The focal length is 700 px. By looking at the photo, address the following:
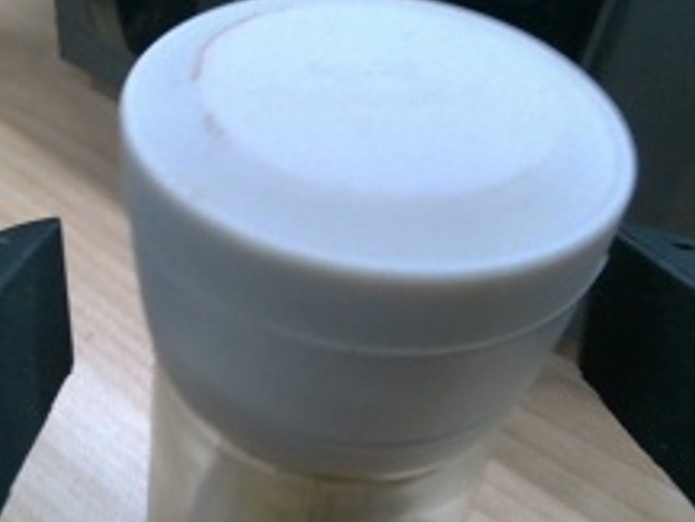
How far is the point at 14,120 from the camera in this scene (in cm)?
24.5

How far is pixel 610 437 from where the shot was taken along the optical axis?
0.18 m

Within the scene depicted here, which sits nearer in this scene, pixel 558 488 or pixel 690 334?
pixel 690 334

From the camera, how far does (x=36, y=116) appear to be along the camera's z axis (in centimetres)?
24.8

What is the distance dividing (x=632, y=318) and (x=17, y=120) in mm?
227

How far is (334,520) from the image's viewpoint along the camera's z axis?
0.254ft

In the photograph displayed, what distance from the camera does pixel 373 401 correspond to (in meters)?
0.07

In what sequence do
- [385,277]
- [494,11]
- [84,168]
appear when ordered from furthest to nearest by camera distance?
[84,168] > [494,11] > [385,277]

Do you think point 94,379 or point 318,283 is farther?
point 94,379

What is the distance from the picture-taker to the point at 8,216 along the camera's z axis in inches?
8.09

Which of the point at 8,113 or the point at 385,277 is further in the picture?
the point at 8,113

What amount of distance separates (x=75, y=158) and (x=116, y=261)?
5.6 cm

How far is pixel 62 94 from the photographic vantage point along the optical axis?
0.26 meters

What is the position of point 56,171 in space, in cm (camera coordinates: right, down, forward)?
(-9.9, -3.0, 22.6)

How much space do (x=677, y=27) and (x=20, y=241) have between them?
11.8 cm

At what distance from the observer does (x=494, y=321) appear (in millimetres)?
63

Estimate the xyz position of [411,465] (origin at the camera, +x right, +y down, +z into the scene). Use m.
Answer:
(0.006, 0.021, 0.073)

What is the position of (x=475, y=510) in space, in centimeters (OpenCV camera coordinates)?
(2.7, 5.4, 15.9)

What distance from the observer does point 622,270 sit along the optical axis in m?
0.09

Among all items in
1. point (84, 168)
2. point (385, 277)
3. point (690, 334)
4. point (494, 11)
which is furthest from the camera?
point (84, 168)

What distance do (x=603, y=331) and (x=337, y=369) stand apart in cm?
5.0

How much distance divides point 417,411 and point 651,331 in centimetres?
3.3
